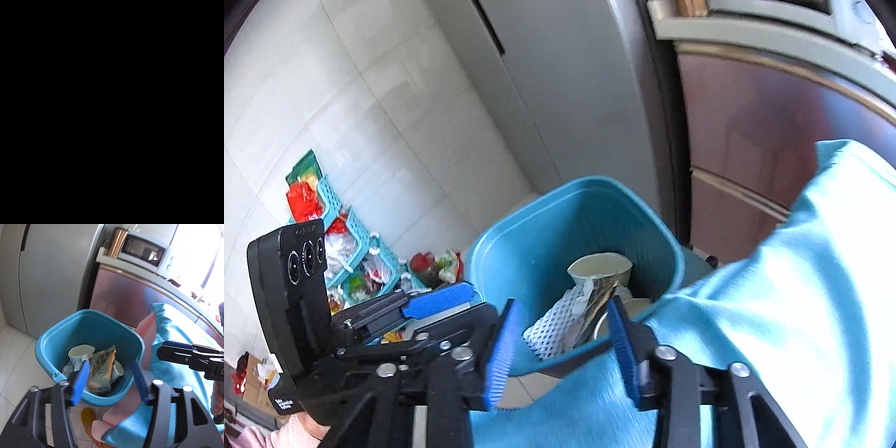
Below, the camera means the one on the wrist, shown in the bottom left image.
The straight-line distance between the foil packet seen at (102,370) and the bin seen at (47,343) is 13.7 cm.
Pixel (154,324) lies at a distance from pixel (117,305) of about 33.6 cm.
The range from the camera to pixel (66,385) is 7.1 cm.
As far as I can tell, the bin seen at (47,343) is 18.7 cm from the camera.
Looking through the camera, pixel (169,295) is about 51.0 cm away.
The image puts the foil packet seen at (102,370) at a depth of 23.8 cm.
